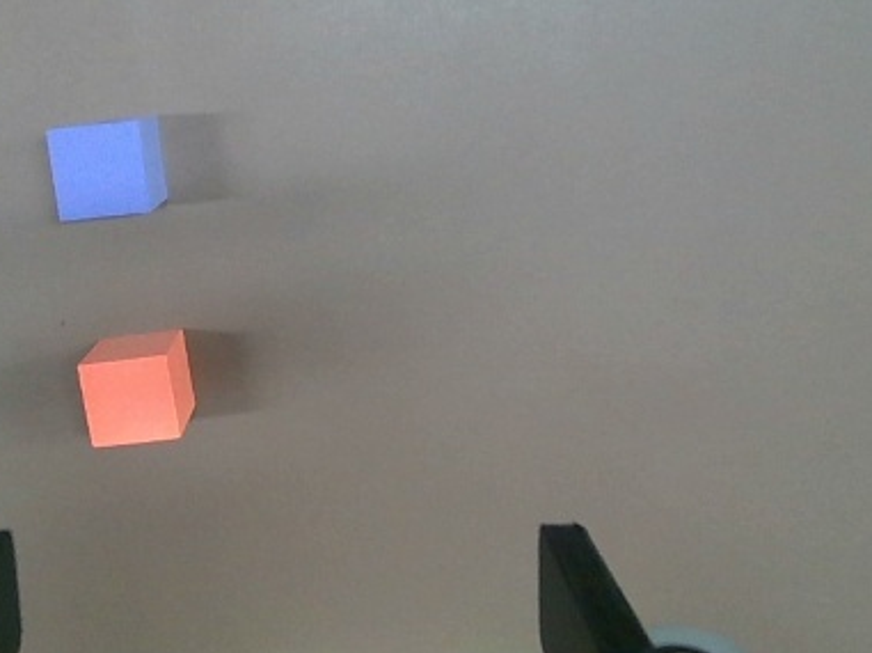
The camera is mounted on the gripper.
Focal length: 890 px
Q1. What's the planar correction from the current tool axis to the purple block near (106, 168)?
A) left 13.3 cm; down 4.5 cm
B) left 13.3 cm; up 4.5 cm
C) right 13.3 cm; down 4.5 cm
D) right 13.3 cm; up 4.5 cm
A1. B

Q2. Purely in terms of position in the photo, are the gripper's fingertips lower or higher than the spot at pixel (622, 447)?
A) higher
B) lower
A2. B

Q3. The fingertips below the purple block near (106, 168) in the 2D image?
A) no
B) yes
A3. B

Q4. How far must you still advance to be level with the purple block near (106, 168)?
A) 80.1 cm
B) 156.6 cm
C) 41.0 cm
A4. C

